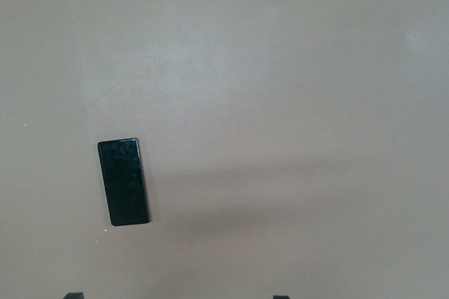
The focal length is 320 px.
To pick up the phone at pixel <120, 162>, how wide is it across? 7.3 cm
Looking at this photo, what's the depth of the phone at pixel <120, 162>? 56.8 cm
